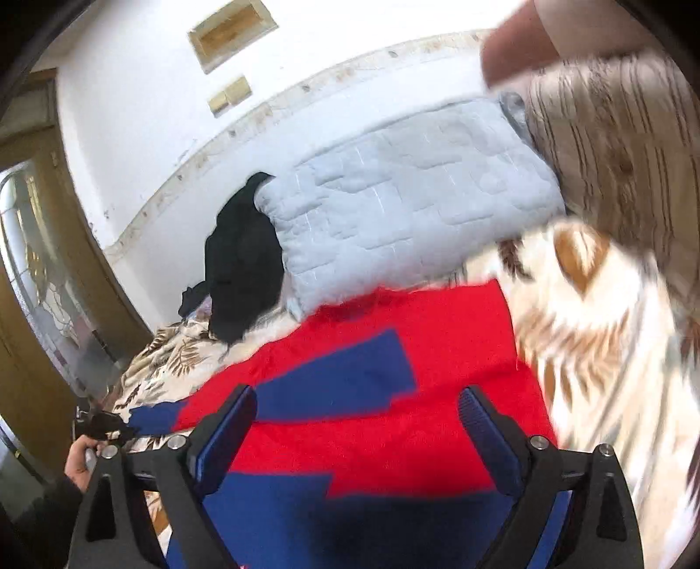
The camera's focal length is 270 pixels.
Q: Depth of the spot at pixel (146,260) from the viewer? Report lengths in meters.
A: 1.015 m
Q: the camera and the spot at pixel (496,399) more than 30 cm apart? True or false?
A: false
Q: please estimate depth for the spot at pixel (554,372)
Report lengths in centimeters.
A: 20.4 cm
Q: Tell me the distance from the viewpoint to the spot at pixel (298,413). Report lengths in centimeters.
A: 30.6 cm
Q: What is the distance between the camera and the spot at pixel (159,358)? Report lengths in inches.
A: 26.8 in
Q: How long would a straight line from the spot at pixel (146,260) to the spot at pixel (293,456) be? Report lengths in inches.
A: 50.5 in
